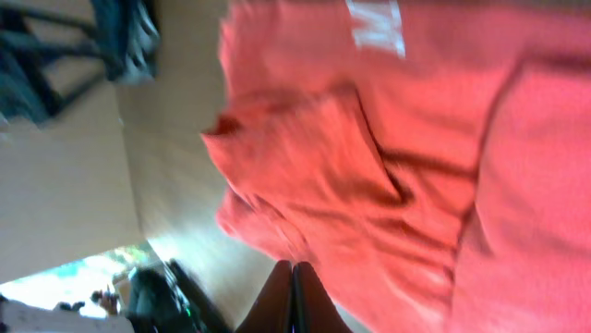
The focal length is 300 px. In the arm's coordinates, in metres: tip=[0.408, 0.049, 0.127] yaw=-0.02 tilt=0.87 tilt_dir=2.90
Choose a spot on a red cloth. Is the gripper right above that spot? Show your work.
Red cloth: pixel (349, 135)
Going straight down, the gripper lands at: (454, 192)
Offset right in the image ≈ -0.072 m
Offset up in the image ≈ 0.025 m
Image right, in the arm's axes = (cos(yaw), sin(yaw)) = (cos(-0.02), sin(-0.02)) = (1.000, -0.020)
Image up, in the arm's axes = (-sin(yaw), cos(yaw)) = (0.020, 1.000)
Move = offset right × image right + offset up × image up = -0.072 × (1.000, -0.020) + 0.025 × (0.020, 1.000) = (-0.071, 0.026) m
New position = tip + move = (0.408, 0.049) + (-0.071, 0.026) = (0.337, 0.075) m
Distance to move = √((-0.071)² + 0.026²) = 0.076 m
Lined up (within 0.02 m)? 0.076 ≥ 0.02, so no
